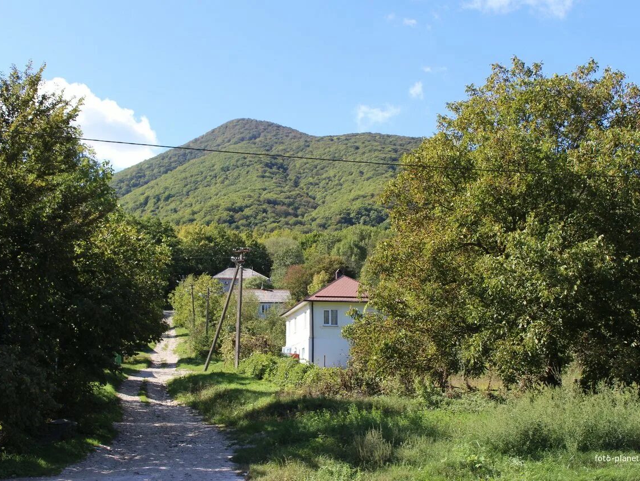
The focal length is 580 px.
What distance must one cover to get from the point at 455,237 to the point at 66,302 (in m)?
9.88

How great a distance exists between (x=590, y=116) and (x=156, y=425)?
53.4ft

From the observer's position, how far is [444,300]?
54.3 feet

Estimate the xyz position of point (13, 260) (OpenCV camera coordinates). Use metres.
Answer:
(-6.18, 0.39, 11.85)

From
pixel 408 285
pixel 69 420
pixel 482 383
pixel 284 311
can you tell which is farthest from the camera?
pixel 284 311

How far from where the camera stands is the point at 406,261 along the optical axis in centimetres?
1747

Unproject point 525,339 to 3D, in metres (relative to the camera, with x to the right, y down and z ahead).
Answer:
(4.88, 2.36, 13.83)

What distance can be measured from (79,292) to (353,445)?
7641mm

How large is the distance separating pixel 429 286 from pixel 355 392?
5.91 meters

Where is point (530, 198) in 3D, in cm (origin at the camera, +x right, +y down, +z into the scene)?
(560, -112, 1547)

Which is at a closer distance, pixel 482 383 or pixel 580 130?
pixel 580 130

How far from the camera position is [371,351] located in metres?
17.8

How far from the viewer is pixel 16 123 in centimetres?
1292

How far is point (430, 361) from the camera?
56.9ft

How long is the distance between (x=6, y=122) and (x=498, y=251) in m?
12.7

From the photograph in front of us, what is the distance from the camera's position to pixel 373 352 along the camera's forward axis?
57.0 feet

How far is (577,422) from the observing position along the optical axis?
9623mm

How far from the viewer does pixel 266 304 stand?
2892 inches

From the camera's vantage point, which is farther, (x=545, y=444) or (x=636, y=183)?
(x=636, y=183)

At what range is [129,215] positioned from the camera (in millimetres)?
40281

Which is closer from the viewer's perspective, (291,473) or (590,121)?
(291,473)

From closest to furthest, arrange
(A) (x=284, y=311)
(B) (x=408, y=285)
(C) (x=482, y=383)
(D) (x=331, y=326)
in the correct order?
(B) (x=408, y=285) → (C) (x=482, y=383) → (D) (x=331, y=326) → (A) (x=284, y=311)

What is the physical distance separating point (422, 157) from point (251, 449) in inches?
388
